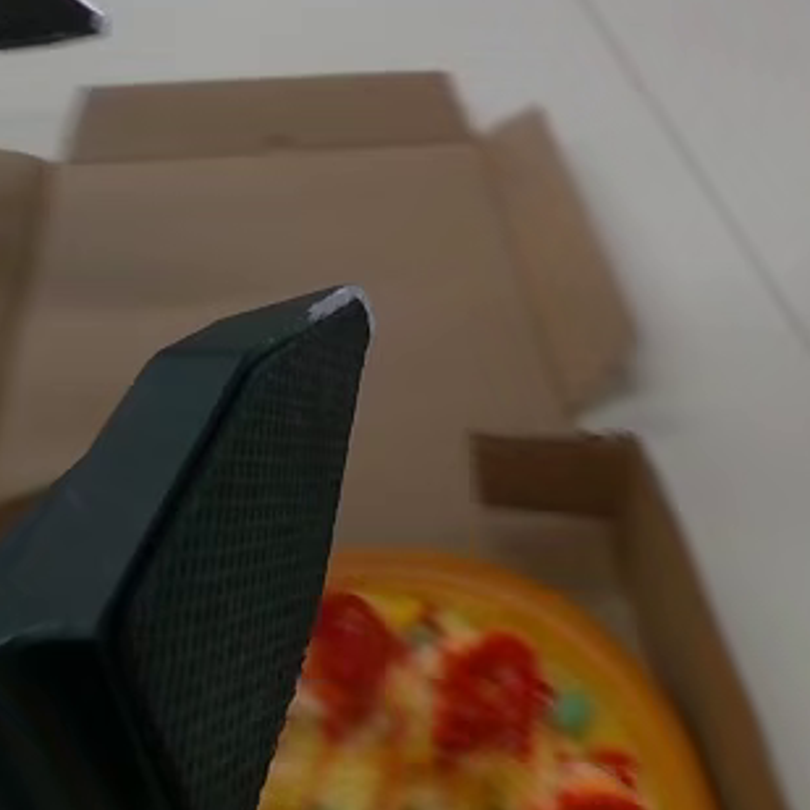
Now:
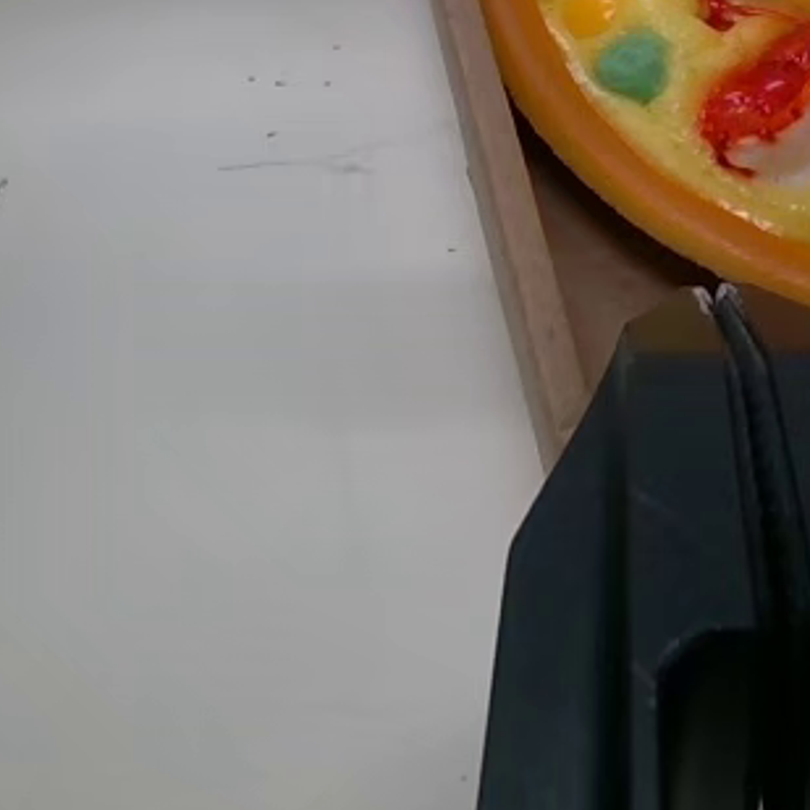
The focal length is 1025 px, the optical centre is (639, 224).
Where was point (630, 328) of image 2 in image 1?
on the gripper
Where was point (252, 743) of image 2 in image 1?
out of view
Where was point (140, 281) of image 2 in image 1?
out of view
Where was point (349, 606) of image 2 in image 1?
out of view
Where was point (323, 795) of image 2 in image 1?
out of view
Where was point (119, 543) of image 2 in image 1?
out of view
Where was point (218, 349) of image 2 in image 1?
out of view
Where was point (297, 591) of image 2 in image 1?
out of view
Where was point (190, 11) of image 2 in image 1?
out of view
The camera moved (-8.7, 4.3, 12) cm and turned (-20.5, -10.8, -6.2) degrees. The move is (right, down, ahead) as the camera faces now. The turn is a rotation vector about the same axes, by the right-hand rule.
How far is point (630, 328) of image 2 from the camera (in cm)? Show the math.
Same point in image 1: it moves with the camera, so can't triangulate
Depth by eye ≈ 8.5 cm
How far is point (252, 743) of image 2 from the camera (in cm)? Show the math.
Same point in image 1: out of view, so can't triangulate
Depth by eye ≈ 12.1 cm
